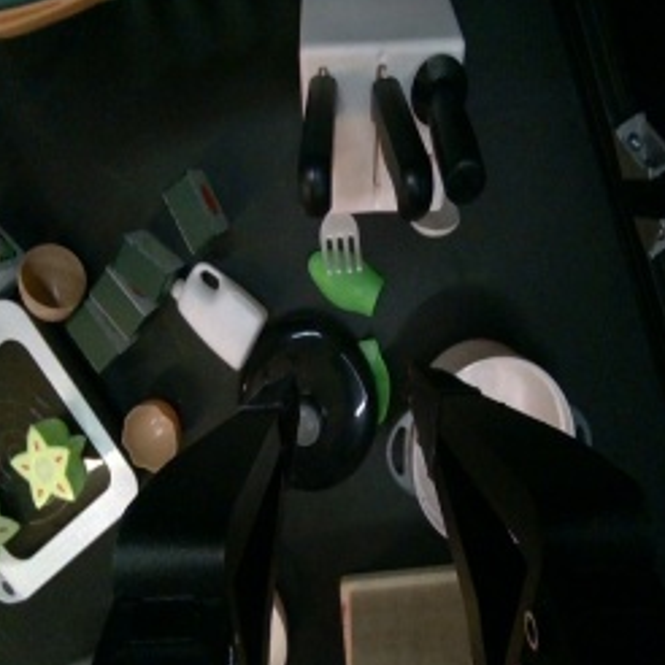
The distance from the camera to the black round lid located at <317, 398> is 32 cm.
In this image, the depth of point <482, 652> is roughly 10 cm.
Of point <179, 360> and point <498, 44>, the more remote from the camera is point <179, 360>.
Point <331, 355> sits 32 cm from the camera.
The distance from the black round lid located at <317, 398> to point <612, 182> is 24 cm.
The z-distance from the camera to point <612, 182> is 30 cm.
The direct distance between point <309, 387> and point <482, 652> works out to 23 cm.
